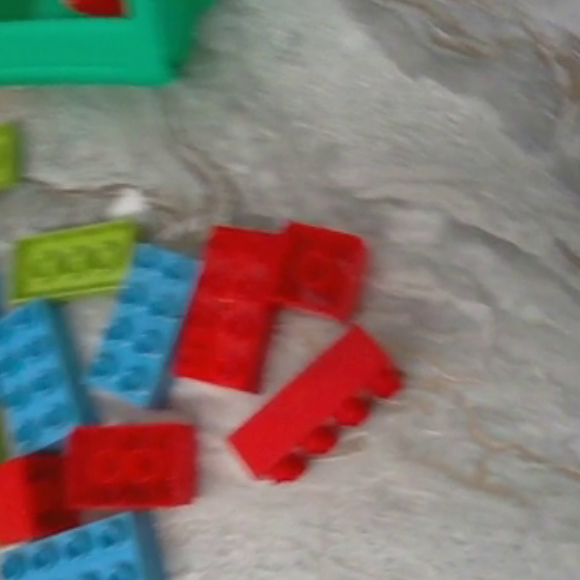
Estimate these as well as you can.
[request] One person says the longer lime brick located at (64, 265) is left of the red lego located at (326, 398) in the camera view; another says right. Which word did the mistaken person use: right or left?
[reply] right
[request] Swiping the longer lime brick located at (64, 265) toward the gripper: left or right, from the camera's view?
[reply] right
